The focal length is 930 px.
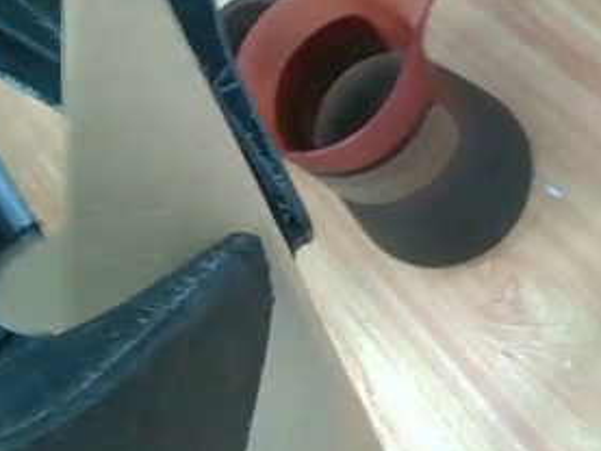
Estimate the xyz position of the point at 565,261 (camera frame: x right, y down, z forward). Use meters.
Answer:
(0.119, 0.016, 0.406)

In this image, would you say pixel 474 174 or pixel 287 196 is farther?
pixel 474 174

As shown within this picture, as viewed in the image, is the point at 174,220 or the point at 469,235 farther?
the point at 469,235

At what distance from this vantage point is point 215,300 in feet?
0.400

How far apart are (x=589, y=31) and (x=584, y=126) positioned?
5.0 centimetres

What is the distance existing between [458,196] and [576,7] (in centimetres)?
12.8

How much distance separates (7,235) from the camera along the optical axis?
1.866ft

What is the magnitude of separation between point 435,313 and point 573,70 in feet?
0.437

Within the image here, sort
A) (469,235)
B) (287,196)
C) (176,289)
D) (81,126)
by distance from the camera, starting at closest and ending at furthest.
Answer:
(176,289)
(81,126)
(287,196)
(469,235)

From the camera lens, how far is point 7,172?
0.594 m

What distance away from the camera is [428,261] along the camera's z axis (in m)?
0.426

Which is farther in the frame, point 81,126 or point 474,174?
point 474,174

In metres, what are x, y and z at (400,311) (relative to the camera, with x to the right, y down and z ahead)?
(0.048, 0.040, 0.440)

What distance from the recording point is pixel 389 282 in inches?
17.57

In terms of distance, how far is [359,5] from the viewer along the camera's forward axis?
1.186 feet

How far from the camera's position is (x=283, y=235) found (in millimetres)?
168

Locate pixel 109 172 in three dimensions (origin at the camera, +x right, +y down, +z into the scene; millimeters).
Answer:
(-28, -8, 148)

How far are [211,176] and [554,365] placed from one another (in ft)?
0.906

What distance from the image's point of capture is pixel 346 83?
398 millimetres

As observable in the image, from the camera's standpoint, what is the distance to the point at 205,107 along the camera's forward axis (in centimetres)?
15.8

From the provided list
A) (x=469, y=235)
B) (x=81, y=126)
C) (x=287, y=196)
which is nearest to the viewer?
(x=81, y=126)

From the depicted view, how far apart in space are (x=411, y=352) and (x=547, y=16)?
177 mm

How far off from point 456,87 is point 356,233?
109 millimetres
